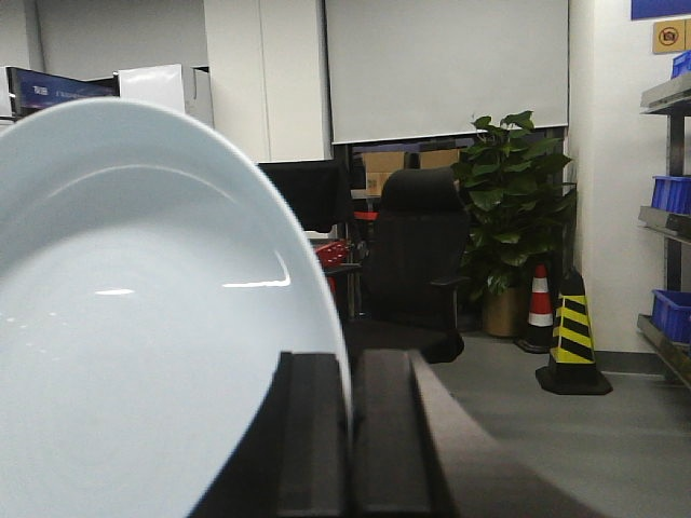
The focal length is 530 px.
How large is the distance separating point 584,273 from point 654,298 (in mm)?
386

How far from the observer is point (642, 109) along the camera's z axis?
246.5cm

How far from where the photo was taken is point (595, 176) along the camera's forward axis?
2655 mm

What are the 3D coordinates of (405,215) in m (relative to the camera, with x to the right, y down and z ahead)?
(0.255, -0.108, 2.330)

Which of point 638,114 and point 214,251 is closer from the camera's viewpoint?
point 214,251

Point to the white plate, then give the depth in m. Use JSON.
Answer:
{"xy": [139, 324], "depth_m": 0.171}

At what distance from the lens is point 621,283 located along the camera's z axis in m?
2.660

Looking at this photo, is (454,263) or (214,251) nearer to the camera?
(214,251)

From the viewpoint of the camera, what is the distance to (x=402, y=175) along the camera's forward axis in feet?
7.520

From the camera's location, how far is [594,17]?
8.400 ft

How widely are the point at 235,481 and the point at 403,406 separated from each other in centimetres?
3.2

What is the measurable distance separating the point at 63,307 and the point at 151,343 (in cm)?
3.7

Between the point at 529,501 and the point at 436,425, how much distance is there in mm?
20

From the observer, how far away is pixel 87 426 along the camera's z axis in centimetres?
16.6

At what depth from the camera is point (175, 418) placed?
0.529ft

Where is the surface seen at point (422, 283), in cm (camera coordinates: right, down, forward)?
(31.9, 18.1, 224.8)

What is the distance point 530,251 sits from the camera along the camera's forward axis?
2981mm

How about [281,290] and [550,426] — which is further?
[550,426]
